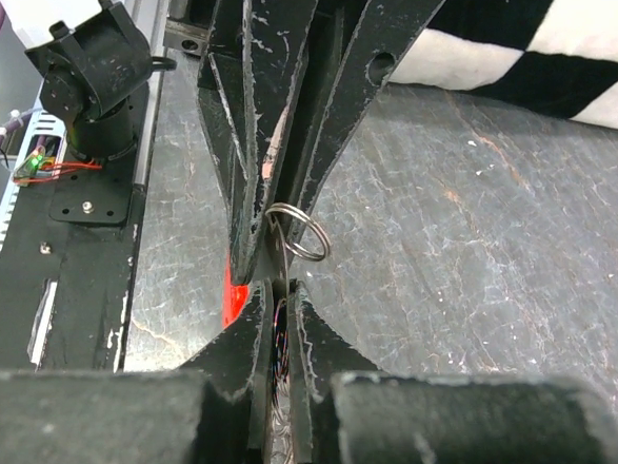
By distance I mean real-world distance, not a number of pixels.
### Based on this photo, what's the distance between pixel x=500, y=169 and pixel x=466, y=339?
23.3 cm.

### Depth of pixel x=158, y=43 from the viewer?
56.7 cm.

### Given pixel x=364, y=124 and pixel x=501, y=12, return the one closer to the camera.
Pixel x=501, y=12.

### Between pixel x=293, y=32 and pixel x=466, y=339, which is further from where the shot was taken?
Pixel x=466, y=339.

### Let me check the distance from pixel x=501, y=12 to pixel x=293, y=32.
44.0 cm.

